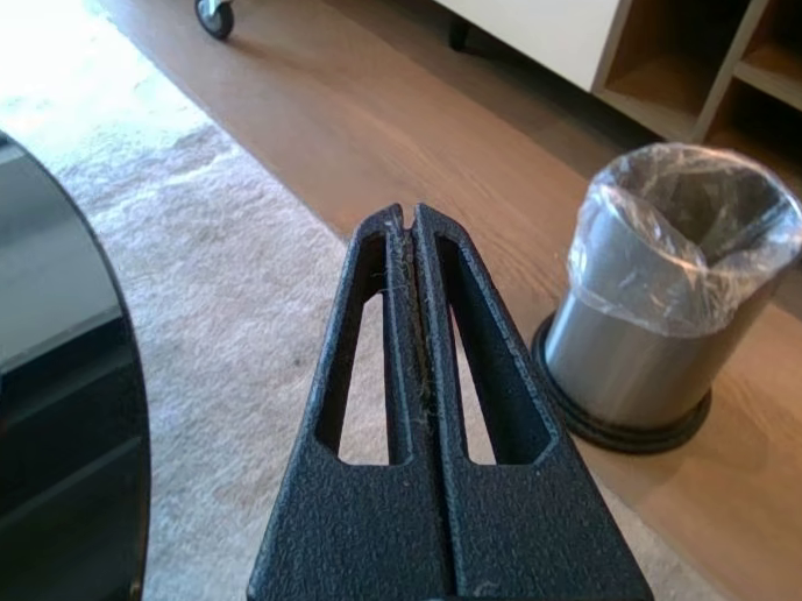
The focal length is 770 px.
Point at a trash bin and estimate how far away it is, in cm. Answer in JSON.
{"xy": [650, 276], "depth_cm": 71.5}
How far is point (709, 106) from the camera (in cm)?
107.9
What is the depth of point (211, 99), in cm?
139.2
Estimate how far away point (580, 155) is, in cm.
132.3
